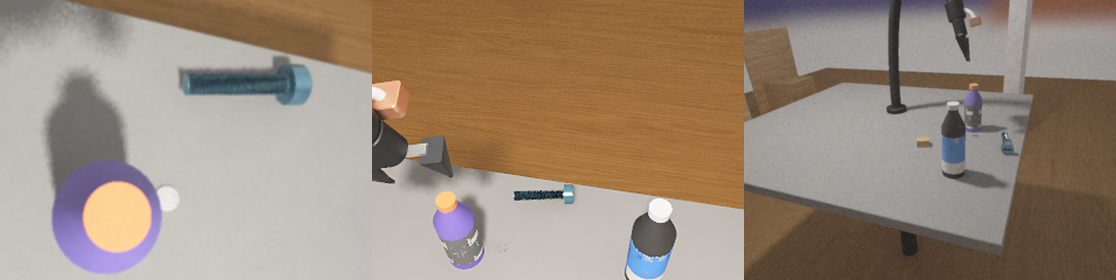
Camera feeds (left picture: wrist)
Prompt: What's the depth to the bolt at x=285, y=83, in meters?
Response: Somewhere near 0.377 m.

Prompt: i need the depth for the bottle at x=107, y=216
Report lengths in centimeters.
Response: 17.9 cm.

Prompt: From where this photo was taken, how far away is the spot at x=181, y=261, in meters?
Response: About 0.352 m from the camera.

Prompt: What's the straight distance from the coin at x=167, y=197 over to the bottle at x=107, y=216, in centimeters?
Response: The distance is about 17.8 cm.

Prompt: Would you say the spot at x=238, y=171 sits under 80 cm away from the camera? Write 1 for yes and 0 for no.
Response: 1

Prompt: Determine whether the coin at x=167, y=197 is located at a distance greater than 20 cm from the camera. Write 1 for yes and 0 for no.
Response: 1

